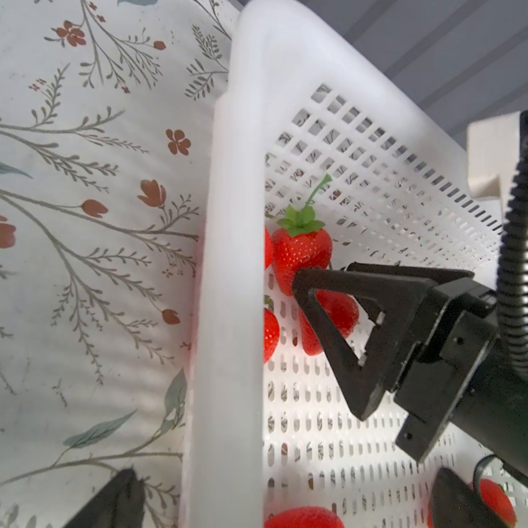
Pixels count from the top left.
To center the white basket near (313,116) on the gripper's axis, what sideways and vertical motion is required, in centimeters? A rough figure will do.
right: 2 cm, up: 8 cm
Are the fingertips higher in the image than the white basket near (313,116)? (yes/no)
no
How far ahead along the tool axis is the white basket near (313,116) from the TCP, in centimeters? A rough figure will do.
13 cm
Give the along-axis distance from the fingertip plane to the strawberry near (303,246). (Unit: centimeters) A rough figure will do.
13 cm
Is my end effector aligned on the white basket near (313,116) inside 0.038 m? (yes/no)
no
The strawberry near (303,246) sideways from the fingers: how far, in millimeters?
right: 11 mm
